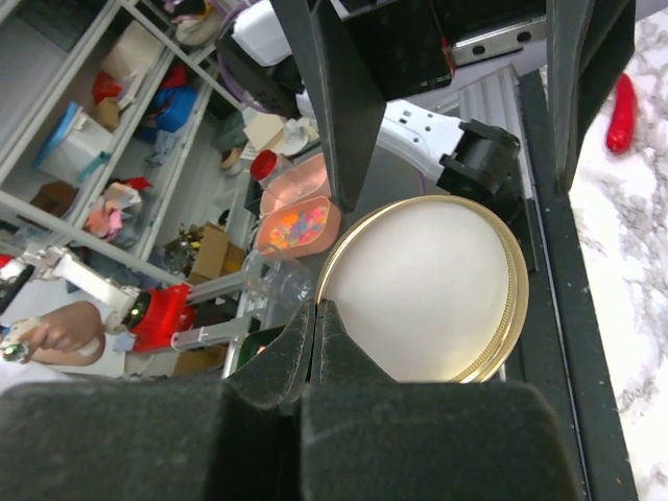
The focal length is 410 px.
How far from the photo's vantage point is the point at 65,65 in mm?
1581

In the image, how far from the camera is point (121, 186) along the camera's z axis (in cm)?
154.2

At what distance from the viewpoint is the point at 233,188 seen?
2.168 m

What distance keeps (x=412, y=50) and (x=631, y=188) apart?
1.332 feet

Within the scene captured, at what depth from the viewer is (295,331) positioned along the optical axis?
0.107 m

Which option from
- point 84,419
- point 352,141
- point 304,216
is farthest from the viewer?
point 304,216

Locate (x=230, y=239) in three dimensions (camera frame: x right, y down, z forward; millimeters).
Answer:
(-476, -59, 1829)

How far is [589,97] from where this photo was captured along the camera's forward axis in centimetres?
14.2

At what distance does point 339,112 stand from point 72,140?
5.469 ft

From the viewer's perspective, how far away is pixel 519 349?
0.463 metres

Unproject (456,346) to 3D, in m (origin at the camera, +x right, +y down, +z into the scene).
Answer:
(0.046, 0.036, 0.157)

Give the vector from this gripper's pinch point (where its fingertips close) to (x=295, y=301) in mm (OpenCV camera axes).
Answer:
(-64, 63, 554)

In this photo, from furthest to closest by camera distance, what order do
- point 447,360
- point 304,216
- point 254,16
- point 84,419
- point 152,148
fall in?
point 152,148, point 304,216, point 254,16, point 447,360, point 84,419

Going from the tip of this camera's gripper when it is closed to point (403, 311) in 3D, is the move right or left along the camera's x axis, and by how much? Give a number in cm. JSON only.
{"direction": "right", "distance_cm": 3.1}

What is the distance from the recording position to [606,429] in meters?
0.380

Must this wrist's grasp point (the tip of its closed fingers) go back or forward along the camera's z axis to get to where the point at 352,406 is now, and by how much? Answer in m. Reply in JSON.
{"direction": "back", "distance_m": 0.116}

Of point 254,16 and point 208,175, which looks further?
point 208,175

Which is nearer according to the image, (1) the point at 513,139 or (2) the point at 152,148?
(1) the point at 513,139

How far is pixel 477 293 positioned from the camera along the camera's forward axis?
6.10 inches

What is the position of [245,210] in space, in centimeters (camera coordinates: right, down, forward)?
(-43.3, -20.2, 195.3)

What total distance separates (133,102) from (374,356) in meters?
1.965

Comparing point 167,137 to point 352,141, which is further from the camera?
point 167,137

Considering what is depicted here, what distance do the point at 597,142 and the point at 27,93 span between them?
1.837 meters

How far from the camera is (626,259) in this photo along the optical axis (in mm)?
435

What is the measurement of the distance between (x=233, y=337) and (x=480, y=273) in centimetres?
64.3

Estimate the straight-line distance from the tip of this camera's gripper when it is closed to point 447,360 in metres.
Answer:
0.054

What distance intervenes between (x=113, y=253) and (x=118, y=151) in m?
0.431
